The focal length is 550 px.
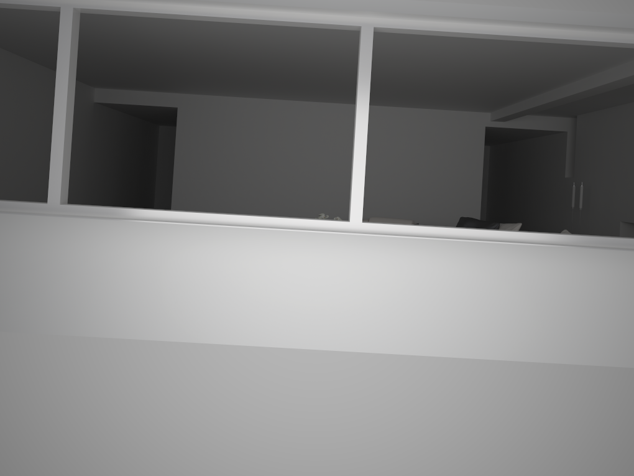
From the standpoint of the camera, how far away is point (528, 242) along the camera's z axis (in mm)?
3505

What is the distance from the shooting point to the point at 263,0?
3.69 metres

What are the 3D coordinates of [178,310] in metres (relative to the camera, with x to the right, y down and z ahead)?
(-0.97, 0.50, 3.92)

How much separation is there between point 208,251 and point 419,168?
5983mm

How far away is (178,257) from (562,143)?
7.75 metres

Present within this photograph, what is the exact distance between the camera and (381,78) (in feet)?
21.7

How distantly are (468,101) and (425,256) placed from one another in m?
4.92

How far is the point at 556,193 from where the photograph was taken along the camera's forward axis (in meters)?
9.54

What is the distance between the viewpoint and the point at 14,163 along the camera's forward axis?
22.2ft

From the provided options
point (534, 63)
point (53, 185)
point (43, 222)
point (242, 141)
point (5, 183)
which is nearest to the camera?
point (53, 185)

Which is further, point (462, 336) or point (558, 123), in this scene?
point (558, 123)

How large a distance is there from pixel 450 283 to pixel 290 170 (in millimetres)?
5601

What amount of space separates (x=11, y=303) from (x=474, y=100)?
255 inches

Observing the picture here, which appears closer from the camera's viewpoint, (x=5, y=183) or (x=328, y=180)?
(x=5, y=183)

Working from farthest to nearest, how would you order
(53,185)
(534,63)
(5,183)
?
(5,183), (534,63), (53,185)

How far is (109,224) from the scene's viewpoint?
3847mm

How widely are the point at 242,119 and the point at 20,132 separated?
3416 mm

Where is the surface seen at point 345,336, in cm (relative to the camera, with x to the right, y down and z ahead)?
(20, 69, 396)

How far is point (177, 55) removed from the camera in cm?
601

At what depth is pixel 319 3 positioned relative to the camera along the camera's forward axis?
3.70 metres

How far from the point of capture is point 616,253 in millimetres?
3919

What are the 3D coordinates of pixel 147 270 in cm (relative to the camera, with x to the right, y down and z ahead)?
(-119, 23, 389)
